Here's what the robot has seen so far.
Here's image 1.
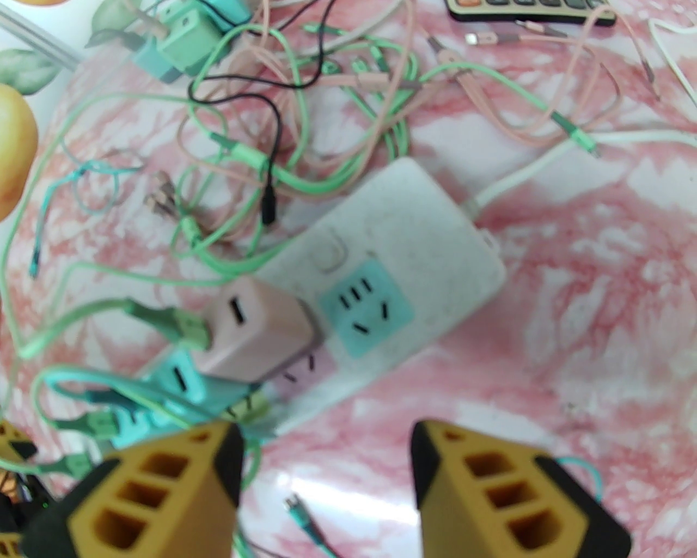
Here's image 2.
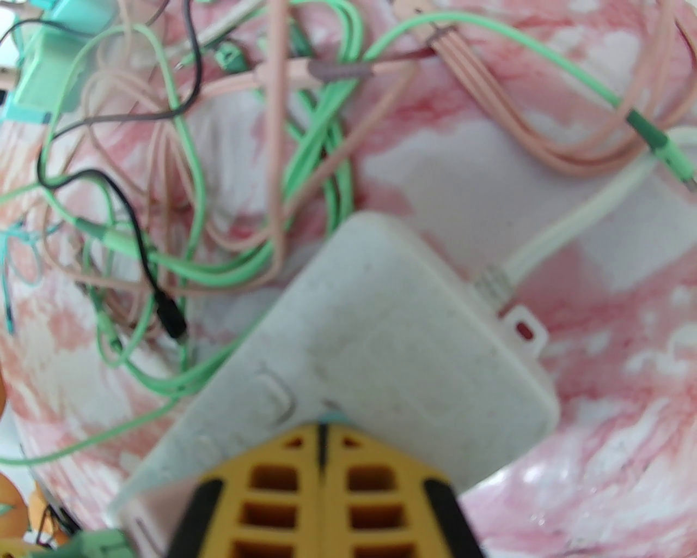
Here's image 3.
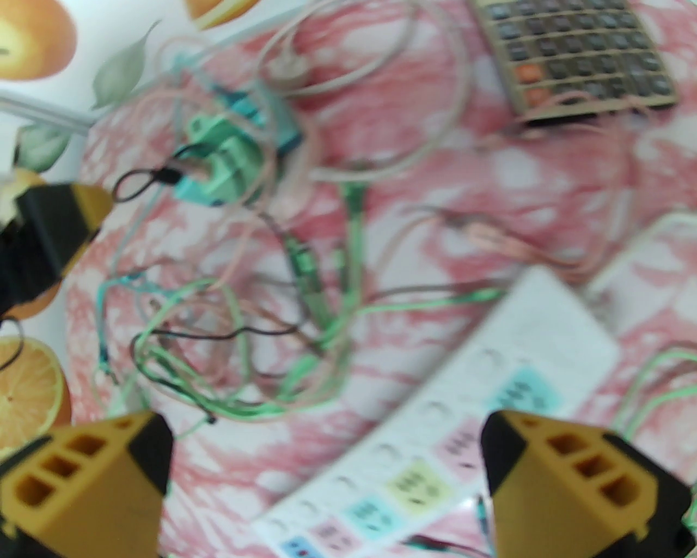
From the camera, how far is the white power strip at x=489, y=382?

6.8 in

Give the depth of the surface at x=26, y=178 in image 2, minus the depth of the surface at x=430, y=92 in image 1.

2.7 in

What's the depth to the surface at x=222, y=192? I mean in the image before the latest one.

5.6 in

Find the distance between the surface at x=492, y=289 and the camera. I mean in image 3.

8.1 in

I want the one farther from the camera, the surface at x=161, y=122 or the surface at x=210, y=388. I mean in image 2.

the surface at x=161, y=122

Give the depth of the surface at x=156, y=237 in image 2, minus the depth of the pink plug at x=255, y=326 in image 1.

1.4 in

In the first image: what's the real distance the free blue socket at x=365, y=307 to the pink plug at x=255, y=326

2.1 in

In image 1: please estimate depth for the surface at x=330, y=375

6.3 in

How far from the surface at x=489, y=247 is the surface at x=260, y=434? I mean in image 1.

5.4 in

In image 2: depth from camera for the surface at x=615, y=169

3.2 in

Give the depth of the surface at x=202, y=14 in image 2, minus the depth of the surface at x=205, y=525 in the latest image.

-6.4 in

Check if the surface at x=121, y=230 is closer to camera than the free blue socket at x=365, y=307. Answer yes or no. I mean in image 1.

no

